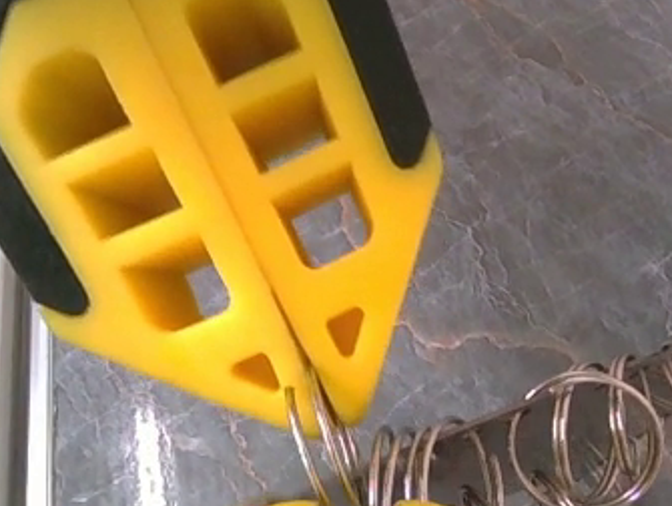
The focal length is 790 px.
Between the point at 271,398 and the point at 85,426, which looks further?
the point at 85,426

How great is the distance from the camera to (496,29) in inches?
12.72

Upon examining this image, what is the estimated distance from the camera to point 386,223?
0.315ft

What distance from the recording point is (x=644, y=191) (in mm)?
268

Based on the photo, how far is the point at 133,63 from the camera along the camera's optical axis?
0.286 ft

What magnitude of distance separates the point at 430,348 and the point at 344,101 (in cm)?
17.0

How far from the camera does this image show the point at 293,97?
0.09 metres

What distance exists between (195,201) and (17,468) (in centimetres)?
20.3

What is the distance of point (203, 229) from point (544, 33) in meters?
0.26

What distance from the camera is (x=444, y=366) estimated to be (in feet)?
0.81

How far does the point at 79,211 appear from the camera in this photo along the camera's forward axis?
0.299 ft

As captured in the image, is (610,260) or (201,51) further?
(610,260)

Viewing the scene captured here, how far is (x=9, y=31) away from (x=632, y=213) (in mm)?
226

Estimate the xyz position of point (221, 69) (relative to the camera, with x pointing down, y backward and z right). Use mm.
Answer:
(-23, -98, -14)

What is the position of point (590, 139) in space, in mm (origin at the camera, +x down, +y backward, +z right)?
(-42, -284, 94)

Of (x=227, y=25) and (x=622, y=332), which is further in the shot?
(x=622, y=332)

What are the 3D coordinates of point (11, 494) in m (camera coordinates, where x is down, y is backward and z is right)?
(0.077, -0.254, -0.104)

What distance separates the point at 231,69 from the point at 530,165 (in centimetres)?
20.1

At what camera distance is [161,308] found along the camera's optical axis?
100mm

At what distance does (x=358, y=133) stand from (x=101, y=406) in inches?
7.82

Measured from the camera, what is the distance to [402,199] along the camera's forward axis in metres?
0.10
